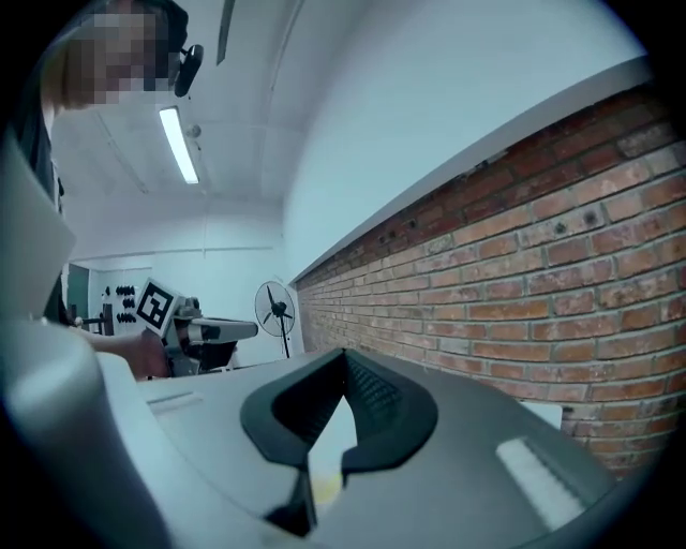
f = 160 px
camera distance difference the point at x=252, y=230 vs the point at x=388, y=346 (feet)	6.1
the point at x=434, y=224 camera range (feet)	1.7
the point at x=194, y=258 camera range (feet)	6.9
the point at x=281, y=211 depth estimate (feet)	9.5
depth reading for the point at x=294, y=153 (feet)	6.2
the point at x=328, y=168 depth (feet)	3.1
